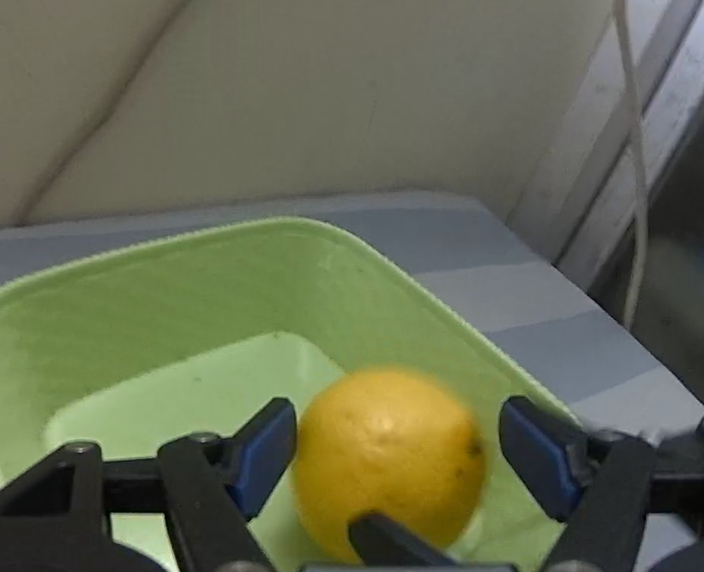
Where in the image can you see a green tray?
<18, 334>
